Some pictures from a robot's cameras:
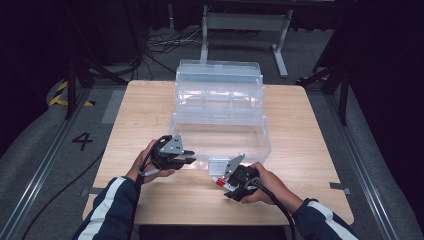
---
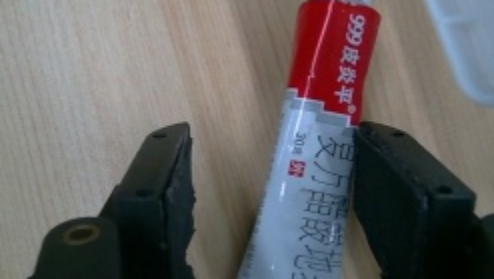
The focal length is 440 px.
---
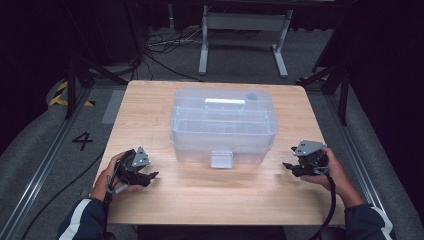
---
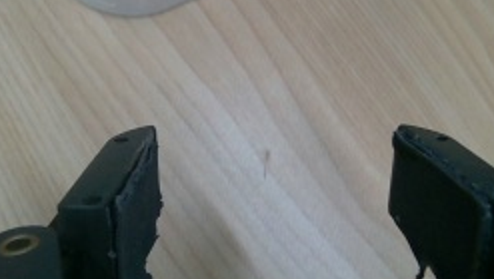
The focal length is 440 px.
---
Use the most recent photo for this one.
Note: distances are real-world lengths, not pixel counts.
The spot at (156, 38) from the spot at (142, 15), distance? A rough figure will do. About 1 centimetre.
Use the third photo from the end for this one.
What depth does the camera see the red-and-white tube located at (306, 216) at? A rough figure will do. About 10 centimetres.
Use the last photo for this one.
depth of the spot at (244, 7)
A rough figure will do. About 17 centimetres.
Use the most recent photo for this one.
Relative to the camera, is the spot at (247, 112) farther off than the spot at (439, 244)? Yes.
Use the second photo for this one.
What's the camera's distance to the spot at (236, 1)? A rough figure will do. About 13 centimetres.
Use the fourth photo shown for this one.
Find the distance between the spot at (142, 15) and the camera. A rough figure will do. About 16 centimetres.
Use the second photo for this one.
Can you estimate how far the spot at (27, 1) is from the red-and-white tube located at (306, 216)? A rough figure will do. About 10 centimetres.
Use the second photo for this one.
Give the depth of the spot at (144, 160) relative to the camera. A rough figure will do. About 8 centimetres.
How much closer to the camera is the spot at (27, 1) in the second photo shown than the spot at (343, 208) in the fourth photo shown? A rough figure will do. 4 centimetres.
